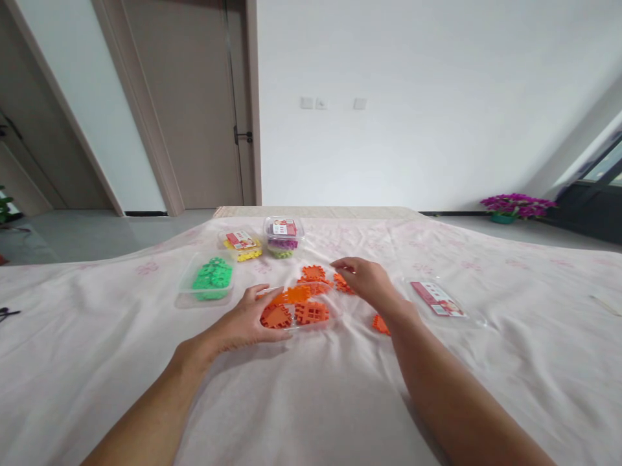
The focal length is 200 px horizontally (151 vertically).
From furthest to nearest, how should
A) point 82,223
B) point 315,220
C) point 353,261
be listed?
point 82,223 → point 315,220 → point 353,261

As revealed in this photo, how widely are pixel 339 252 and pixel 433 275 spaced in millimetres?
250

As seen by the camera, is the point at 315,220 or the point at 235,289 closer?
the point at 235,289

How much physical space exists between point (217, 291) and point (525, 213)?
2.99 meters

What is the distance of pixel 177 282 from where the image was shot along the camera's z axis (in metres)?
0.44

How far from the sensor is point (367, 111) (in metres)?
1.58

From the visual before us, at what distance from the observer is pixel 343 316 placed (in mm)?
408

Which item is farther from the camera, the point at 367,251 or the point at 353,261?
the point at 367,251

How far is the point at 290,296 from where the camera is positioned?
16.42 inches

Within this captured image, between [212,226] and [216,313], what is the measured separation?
1.545ft

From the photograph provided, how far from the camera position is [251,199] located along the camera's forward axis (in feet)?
7.19

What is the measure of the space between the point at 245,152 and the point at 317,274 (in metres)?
1.80

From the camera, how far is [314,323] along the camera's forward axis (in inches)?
14.53

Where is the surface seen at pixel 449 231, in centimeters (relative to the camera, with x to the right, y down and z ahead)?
(55.5, -0.8, 90.1)

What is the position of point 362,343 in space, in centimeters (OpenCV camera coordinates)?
(8.5, 24.7, 35.9)

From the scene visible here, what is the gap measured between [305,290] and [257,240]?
0.25m

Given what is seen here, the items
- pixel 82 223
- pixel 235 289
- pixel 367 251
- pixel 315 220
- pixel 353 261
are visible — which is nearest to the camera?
pixel 353 261

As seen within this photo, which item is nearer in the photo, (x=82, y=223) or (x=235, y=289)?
(x=235, y=289)

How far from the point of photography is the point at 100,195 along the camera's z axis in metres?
1.69

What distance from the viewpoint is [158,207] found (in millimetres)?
1736

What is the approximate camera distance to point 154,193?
5.579 feet

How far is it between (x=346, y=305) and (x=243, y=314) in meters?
0.23

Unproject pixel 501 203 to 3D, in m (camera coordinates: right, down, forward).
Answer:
(1.898, -0.396, 2.298)
